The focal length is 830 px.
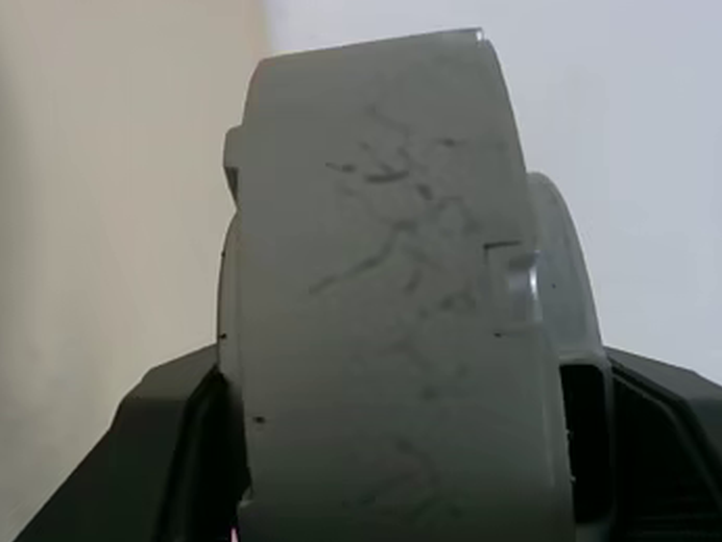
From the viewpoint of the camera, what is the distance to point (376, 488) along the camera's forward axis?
0.070 meters

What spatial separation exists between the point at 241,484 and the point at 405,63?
0.166 ft

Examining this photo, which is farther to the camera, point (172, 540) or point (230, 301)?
point (230, 301)

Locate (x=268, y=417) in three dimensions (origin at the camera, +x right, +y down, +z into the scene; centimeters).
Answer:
(-0.8, 1.3, 7.3)

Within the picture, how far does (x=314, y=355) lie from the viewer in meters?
0.073

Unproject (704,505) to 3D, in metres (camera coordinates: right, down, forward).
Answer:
(0.029, 0.020, 0.069)

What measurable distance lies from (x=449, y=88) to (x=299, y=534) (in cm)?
5.0

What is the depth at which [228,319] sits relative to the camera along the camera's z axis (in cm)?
8.9

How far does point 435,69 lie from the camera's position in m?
0.094

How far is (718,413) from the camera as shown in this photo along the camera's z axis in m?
0.075

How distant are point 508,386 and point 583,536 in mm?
25

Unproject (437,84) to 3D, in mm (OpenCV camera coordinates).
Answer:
(8, -21, 92)

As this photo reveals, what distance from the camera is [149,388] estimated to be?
83 millimetres

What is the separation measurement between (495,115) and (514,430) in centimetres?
3.5

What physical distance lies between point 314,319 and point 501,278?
1.7 centimetres

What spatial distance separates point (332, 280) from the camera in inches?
3.01

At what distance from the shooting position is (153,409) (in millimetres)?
79

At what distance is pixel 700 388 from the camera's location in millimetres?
79

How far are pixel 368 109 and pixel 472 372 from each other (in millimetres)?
34
